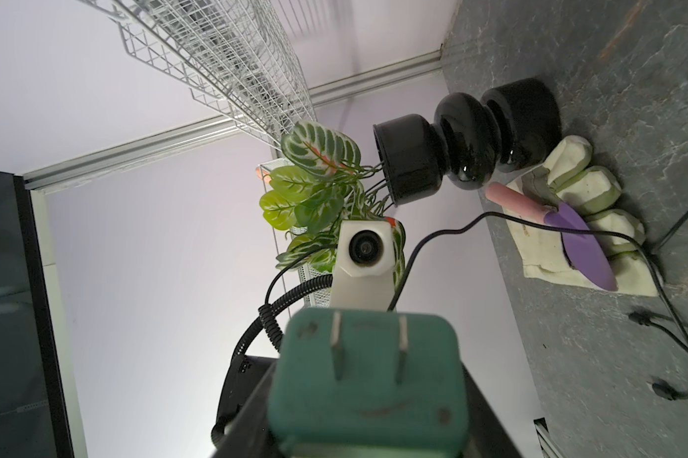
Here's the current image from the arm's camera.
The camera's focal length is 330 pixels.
Tell which is farther away: the green adapter or the black plant pot.
The black plant pot, it's more distant.
Please estimate the real-world length of the black plant pot, taking its longest visible dimension. Round it.
I'd guess 18 centimetres.
